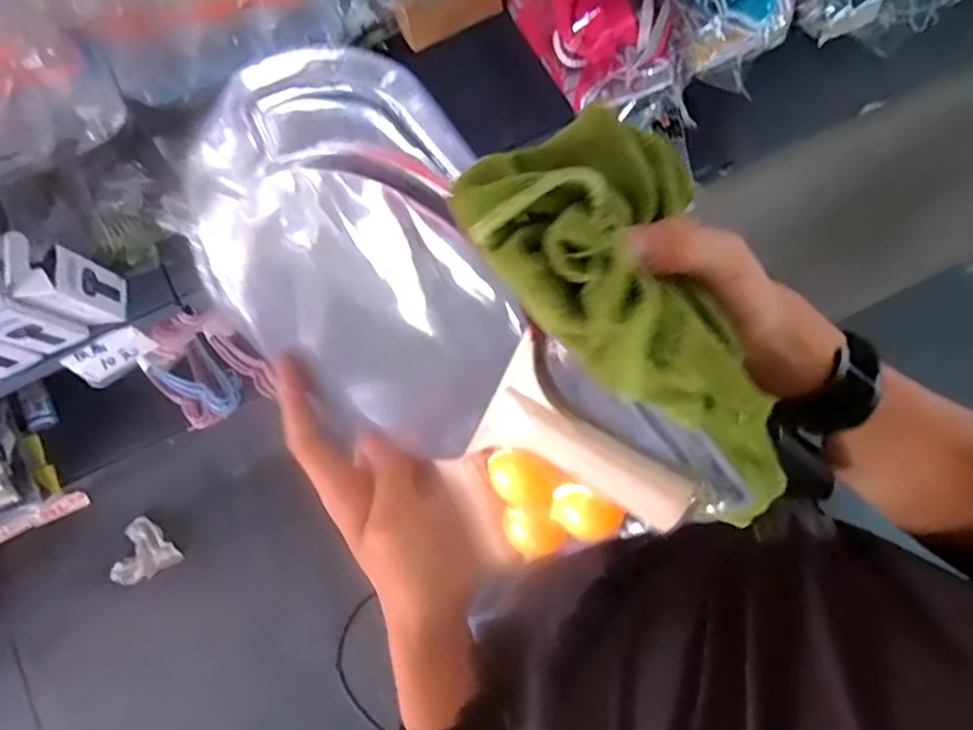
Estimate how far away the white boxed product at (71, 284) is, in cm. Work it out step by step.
Opposite edges: (0, 258), (126, 304)
Real span: about 19.8 cm
Span in pixels = sqrt((126 - 0)^2 + (304 - 258)^2) = 134 px
Focal length: about 630 px
Depth = focal length * real span / span in pixels = 630 * 19.8 / 134 = 93.1 cm
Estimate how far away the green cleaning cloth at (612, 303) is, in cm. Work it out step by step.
Opposite edges: (499, 153), (783, 495)
Real span: about 17.9 cm
Span in pixels = sqrt((783 - 499)^2 + (495 - 153)^2) = 445 px
Depth = focal length * real span / span in pixels = 630 * 17.9 / 445 = 25.3 cm
